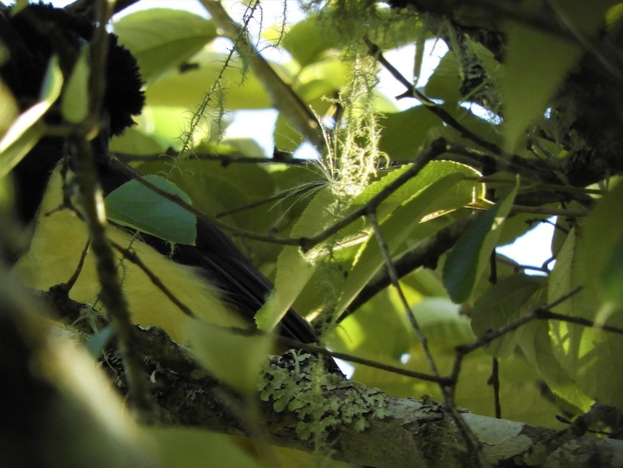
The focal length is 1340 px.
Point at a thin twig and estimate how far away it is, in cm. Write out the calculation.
Position in the image: (381, 194)
Edge pixels: (303, 250), (445, 143)
Apparent span = √((445 - 303)² + (250 - 143)²) = 178 px
True span ≈ 8.1 cm
Depth = focal length × true span / apparent span = 1340 × 8.1 / 178 = 61.0 cm
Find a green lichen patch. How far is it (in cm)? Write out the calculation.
Position in the image: (319, 397)
Edge pixels: (263, 377), (388, 415)
Apparent span = √((388 - 263)² + (415 - 377)²) = 131 px
True span ≈ 6.8 cm
Depth = focal length × true span / apparent span = 1340 × 6.8 / 131 = 69.6 cm
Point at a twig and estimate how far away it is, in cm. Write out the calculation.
Position in the image: (446, 115)
Edge pixels: (364, 40), (538, 176)
Apparent span = √((538 - 364)² + (176 - 40)²) = 221 px
True span ≈ 12.9 cm
Depth = focal length × true span / apparent span = 1340 × 12.9 / 221 = 78.2 cm
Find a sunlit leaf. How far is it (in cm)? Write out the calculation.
Position in the image: (410, 213)
Edge pixels: (340, 300), (463, 165)
Apparent span = √((463 - 340)² + (300 - 165)²) = 183 px
True span ≈ 8.8 cm
Depth = focal length × true span / apparent span = 1340 × 8.8 / 183 = 64.4 cm
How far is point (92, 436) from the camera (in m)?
0.383
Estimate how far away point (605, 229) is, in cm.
44.8
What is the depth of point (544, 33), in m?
0.436
